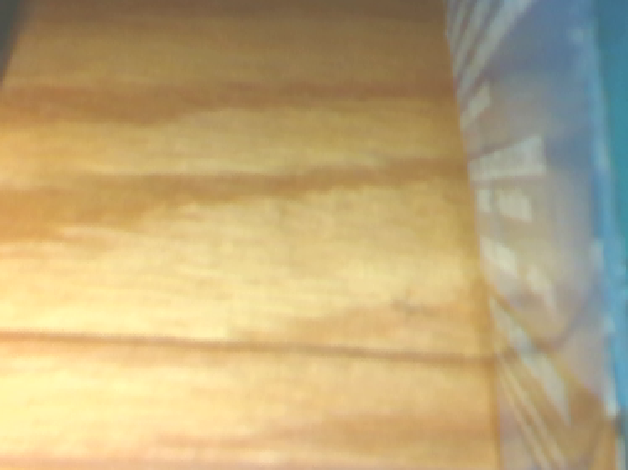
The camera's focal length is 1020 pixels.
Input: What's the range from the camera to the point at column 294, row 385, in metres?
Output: About 0.165 m.
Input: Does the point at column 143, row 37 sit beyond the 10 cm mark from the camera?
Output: Yep.
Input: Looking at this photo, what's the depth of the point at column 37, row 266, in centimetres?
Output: About 17.3 cm.
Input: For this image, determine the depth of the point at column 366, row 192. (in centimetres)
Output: About 17.9 cm.
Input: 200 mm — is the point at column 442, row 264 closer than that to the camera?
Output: Yep.
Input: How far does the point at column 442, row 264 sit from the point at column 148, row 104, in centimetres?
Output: About 6.0 cm.
